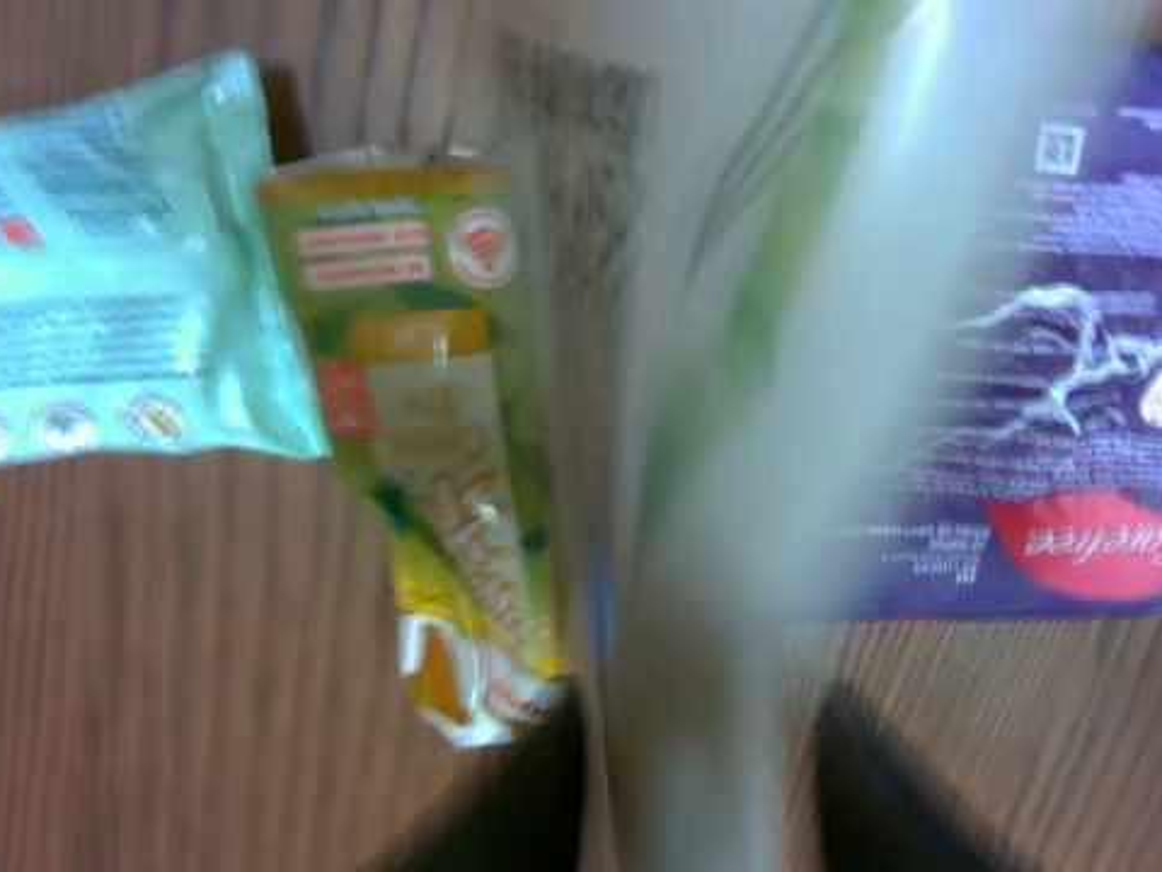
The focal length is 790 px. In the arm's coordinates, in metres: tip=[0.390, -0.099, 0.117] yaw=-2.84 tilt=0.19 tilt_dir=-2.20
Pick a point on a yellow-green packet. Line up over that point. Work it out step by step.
Yellow-green packet: pixel (427, 437)
Spot straight below the gripper: (630, 426)
Error right in the picture ~ -0.042 m
Error up in the picture ~ 0.014 m
Picture right, in the arm's axes = (cos(yaw), sin(yaw)) = (cos(-2.84), sin(-2.84)) = (-0.955, -0.297)
Picture up, in the arm's axes = (-sin(yaw), cos(yaw)) = (0.297, -0.955)
Move = error right * picture right + error up * picture up = -0.042 * (-0.955, -0.297) + 0.014 * (0.297, -0.955) = (0.044, -0.001) m
Goal = tip + move = (0.390, -0.099) + (0.044, -0.001) = (0.434, -0.100) m
Length of the move = sqrt(0.044**2 + (-0.001)**2) = 0.044 m
Lined up before the move (within 0.02 m)? 0.044 >= 0.02, so no
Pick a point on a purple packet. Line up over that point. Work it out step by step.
Purple packet: pixel (1141, 318)
Spot straight below the gripper: (630, 426)
Error right in the picture ~ 0.101 m
Error up in the picture ~ 0.037 m
Picture right, in the arm's axes = (cos(yaw), sin(yaw)) = (cos(-2.84), sin(-2.84)) = (-0.955, -0.297)
Picture up, in the arm's axes = (-sin(yaw), cos(yaw)) = (0.297, -0.955)
Move = error right * picture right + error up * picture up = 0.101 * (-0.955, -0.297) + 0.037 * (0.297, -0.955) = (-0.085, -0.065) m
Goal = tip + move = (0.390, -0.099) + (-0.085, -0.065) = (0.305, -0.164) m
Length of the move = sqrt((-0.085)**2 + (-0.065)**2) = 0.107 m
Lined up before the move (within 0.02 m)? 0.107 >= 0.02, so no
